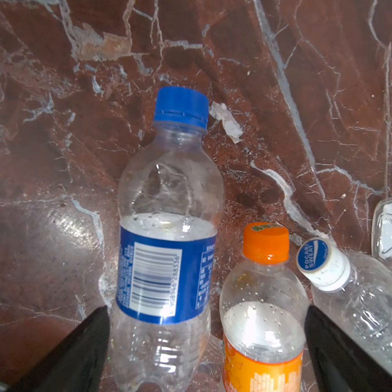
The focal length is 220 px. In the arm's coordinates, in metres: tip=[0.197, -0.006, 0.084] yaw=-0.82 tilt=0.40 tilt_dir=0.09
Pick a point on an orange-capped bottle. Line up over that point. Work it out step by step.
Orange-capped bottle: pixel (264, 305)
Spot straight below the gripper: (193, 292)
Error right in the image ~ 0.046 m
Error up in the image ~ -0.020 m
Image right, in the arm's axes = (cos(yaw), sin(yaw)) = (cos(-0.82), sin(-0.82)) = (0.682, -0.731)
Image up, in the arm's axes = (-sin(yaw), cos(yaw)) = (0.731, 0.682)
Move = error right * image right + error up * image up = 0.046 * (0.682, -0.731) + (-0.020) * (0.731, 0.682) = (0.017, -0.047) m
Goal = tip + move = (0.197, -0.006) + (0.017, -0.047) = (0.214, -0.053) m
Length of the move = sqrt(0.017**2 + (-0.047)**2) = 0.050 m
Lined up before moving (within 0.02 m)? 0.050 >= 0.02, so no
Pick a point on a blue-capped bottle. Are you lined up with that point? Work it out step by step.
Blue-capped bottle: pixel (165, 244)
Spot straight below the gripper: (193, 292)
Error right in the image ~ -0.014 m
Error up in the image ~ 0.026 m
Image right, in the arm's axes = (cos(yaw), sin(yaw)) = (cos(-0.82), sin(-0.82)) = (0.682, -0.731)
Image up, in the arm's axes = (-sin(yaw), cos(yaw)) = (0.731, 0.682)
Move = error right * image right + error up * image up = -0.014 * (0.682, -0.731) + 0.026 * (0.731, 0.682) = (0.009, 0.028) m
Goal = tip + move = (0.197, -0.006) + (0.009, 0.028) = (0.206, 0.022) m
Length of the move = sqrt(0.009**2 + 0.028**2) = 0.029 m
Lined up (within 0.02 m)? 0.029 >= 0.02, so no
